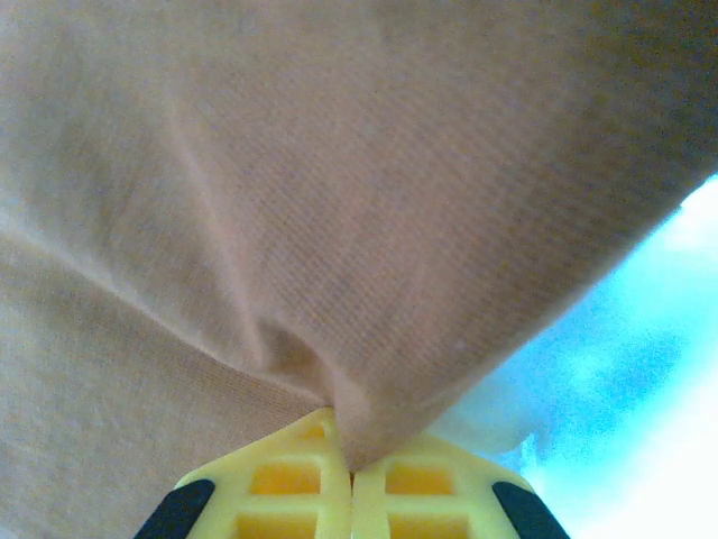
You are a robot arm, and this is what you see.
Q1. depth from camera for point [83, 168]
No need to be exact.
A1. 4 inches

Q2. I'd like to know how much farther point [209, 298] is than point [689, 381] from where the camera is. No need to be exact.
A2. 1 inch

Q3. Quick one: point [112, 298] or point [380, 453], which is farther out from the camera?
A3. point [112, 298]

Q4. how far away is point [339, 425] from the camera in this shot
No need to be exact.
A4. 3 inches

